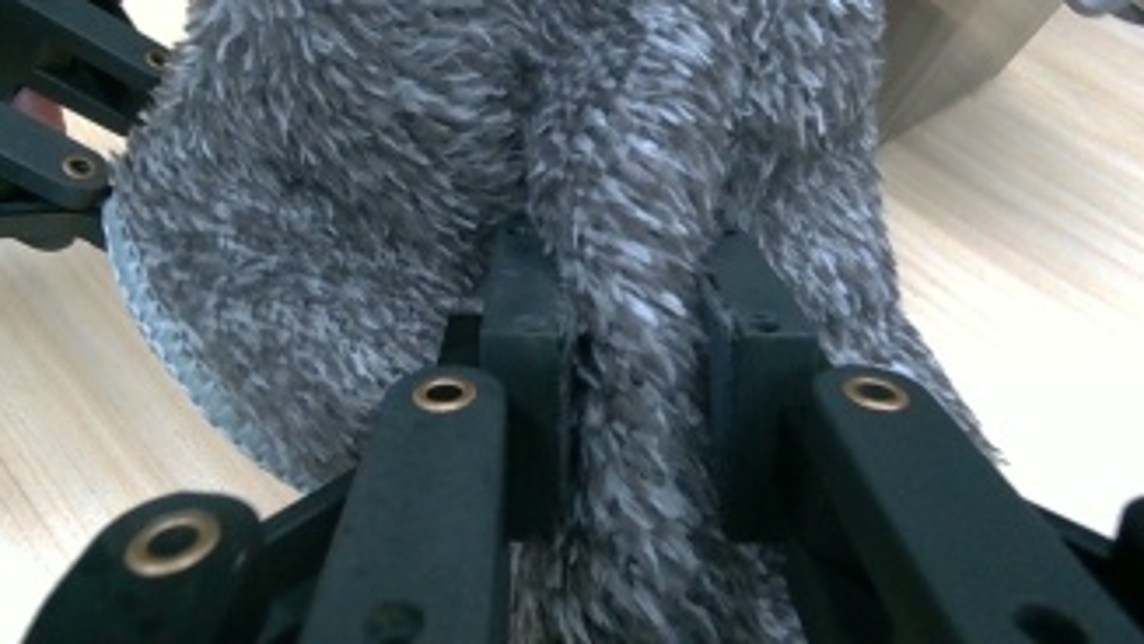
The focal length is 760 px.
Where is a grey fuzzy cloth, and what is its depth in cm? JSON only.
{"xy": [537, 15], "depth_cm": 9.4}
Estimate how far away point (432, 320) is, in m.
0.105
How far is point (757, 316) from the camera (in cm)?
7.8
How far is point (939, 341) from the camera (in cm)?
23.4
